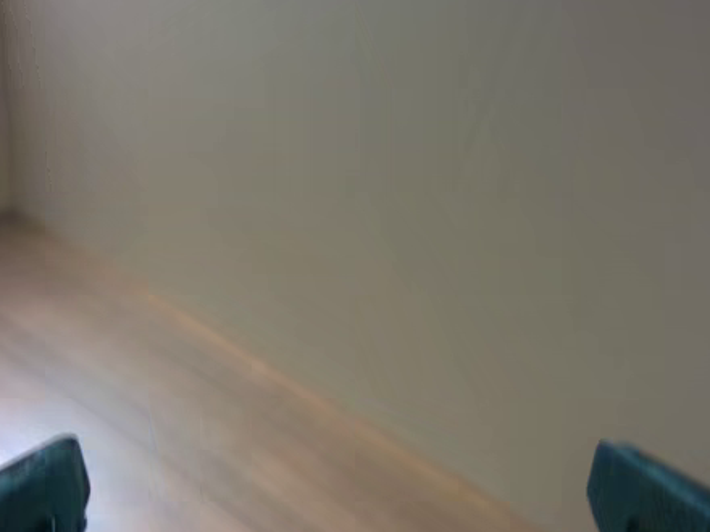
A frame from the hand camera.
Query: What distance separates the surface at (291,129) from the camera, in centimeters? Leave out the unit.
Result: 63.6
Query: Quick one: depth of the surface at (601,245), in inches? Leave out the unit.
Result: 19.7
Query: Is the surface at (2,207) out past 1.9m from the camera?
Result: No
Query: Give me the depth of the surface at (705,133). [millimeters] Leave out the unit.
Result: 430
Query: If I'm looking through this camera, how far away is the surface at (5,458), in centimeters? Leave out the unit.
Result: 54.9
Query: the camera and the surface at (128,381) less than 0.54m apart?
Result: No
